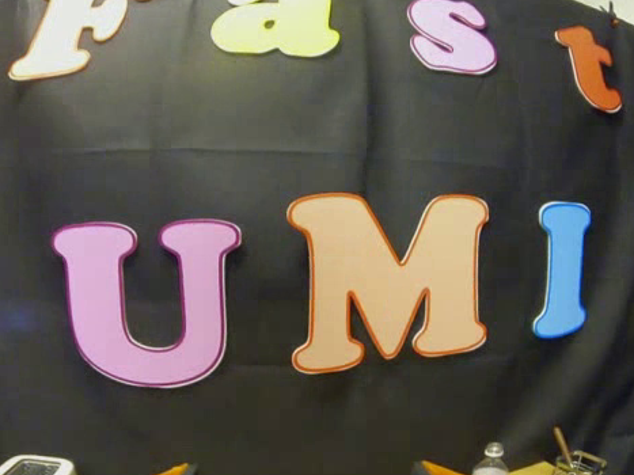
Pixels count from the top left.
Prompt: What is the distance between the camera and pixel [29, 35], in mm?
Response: Roughly 614 millimeters.

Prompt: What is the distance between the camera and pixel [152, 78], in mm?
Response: Roughly 632 millimeters.

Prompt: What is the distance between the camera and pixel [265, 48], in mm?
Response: Roughly 672 millimeters.

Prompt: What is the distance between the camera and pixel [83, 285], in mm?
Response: Roughly 574 millimeters.

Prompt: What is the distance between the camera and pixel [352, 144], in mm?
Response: Roughly 662 millimeters.

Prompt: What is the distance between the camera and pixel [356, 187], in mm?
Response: Roughly 654 millimeters.

